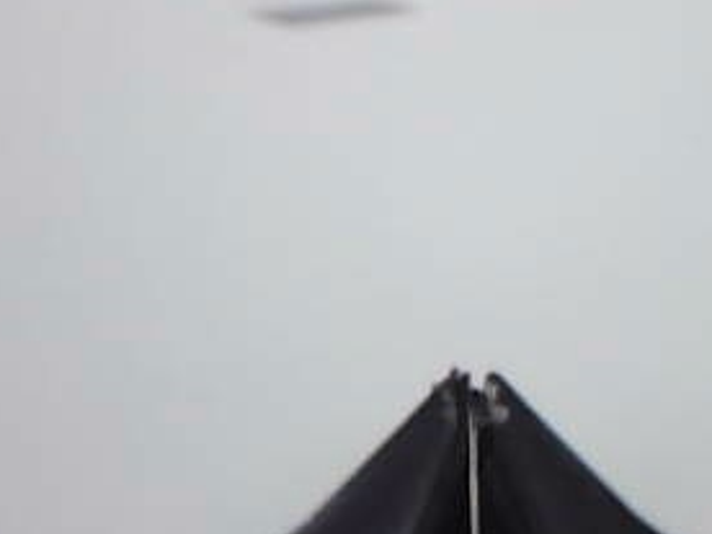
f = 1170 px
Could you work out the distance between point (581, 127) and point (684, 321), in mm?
155 millimeters
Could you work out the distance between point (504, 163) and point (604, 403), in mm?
182 millimeters
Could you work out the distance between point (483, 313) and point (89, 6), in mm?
326 millimeters
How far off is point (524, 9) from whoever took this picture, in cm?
76.5 centimeters
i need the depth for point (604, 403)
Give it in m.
0.808 meters
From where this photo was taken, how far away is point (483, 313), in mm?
795 millimeters
